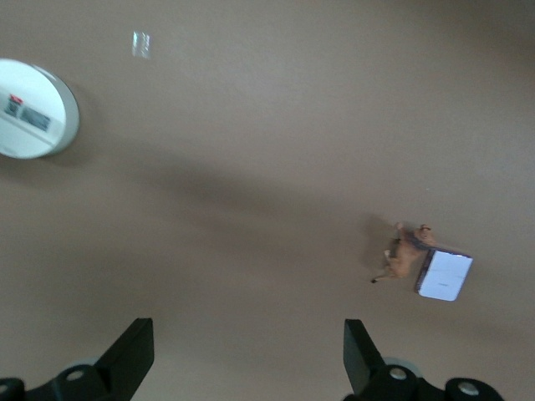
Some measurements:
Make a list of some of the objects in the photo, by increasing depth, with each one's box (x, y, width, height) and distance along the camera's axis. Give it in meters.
- white round container: [0, 58, 79, 101]; 0.408 m
- clear tape piece: [132, 31, 18, 28]; 0.424 m
- brown dog figurine: [371, 223, 65, 60]; 0.485 m

